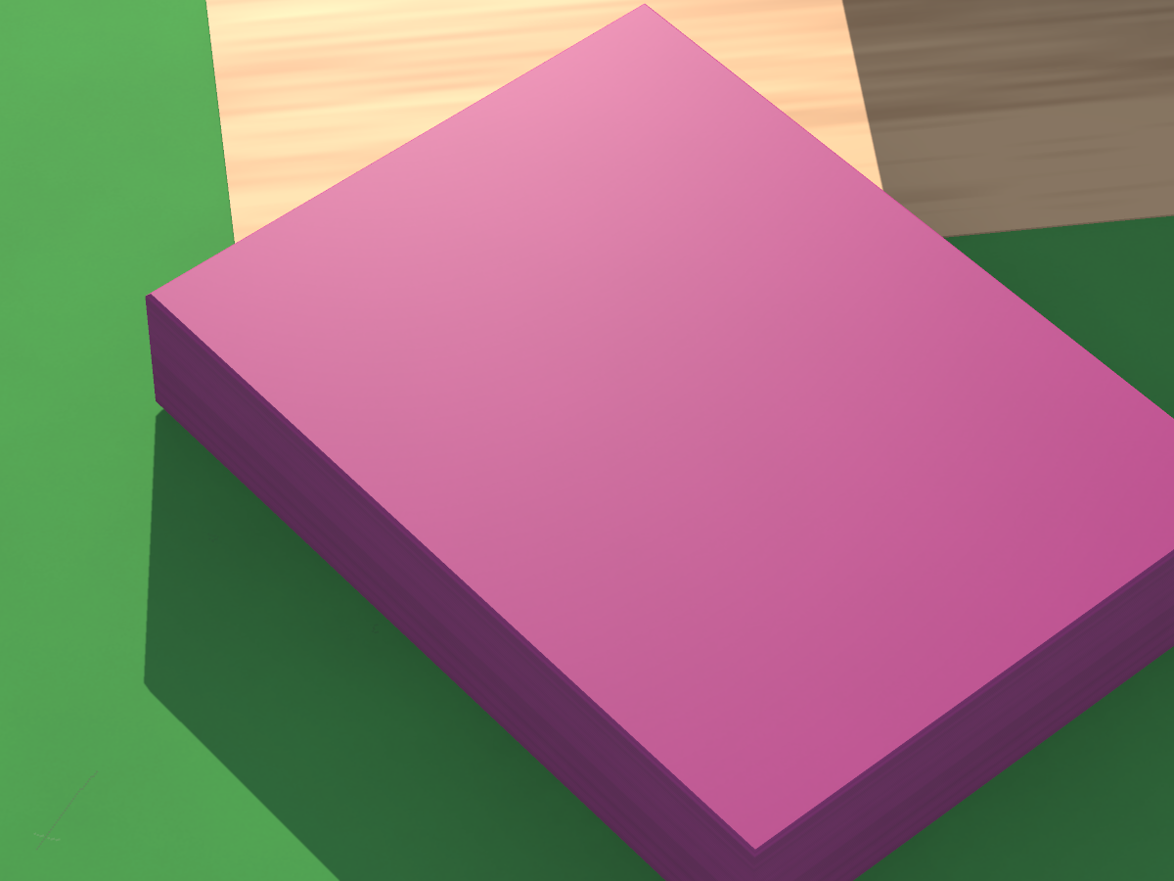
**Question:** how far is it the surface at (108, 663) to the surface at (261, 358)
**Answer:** 6.2 cm.

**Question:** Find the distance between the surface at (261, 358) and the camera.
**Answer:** 76.0 cm.

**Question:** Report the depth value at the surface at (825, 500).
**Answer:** 73.9 cm.

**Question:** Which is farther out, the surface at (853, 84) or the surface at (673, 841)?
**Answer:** The surface at (853, 84).

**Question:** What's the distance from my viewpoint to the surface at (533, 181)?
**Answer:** 79.1 cm.

